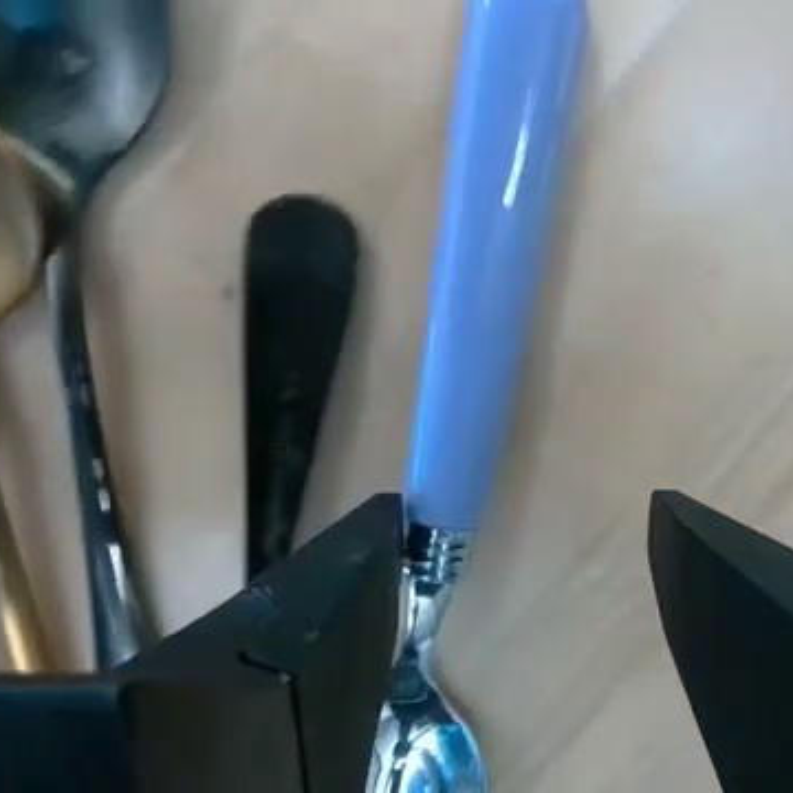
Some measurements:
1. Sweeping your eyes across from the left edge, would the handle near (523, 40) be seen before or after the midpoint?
after
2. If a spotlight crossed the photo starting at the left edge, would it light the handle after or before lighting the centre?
after
